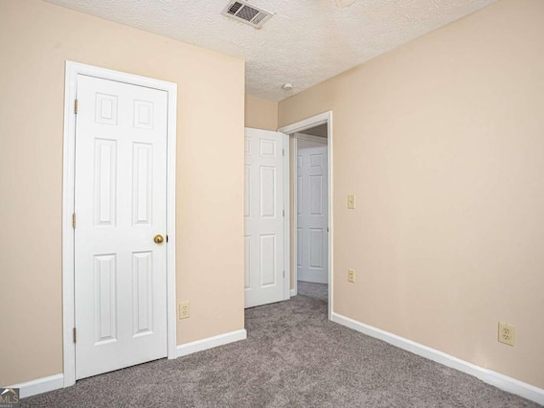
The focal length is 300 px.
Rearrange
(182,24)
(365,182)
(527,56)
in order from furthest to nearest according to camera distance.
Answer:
(365,182), (182,24), (527,56)

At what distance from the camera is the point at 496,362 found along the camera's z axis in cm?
195

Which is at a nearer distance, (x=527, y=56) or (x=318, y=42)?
(x=527, y=56)

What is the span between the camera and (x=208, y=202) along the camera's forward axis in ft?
8.33

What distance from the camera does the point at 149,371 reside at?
2.10 m

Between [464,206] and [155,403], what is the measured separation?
7.84 ft

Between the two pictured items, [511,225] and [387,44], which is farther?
[387,44]

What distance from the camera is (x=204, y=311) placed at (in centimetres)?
249

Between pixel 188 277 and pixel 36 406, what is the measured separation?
1.15 metres

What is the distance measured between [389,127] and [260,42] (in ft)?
4.28

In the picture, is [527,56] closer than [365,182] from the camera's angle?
Yes

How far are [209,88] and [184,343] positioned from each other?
84.0 inches

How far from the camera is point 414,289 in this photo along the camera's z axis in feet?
7.96

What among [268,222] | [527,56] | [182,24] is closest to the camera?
[527,56]

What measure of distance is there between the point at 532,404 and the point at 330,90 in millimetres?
2885

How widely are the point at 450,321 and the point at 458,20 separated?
2.16 m

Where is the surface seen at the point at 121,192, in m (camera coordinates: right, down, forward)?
(-1.10, -0.08, 2.14)

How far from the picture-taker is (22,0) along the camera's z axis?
72.1 inches

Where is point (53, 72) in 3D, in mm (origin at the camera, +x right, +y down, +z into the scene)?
(-1438, -865, 1918)

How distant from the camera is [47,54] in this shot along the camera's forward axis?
190cm

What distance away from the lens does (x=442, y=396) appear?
5.99ft

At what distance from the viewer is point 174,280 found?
7.65 ft

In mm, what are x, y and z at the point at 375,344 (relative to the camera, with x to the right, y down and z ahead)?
(883, 1195, 2544)
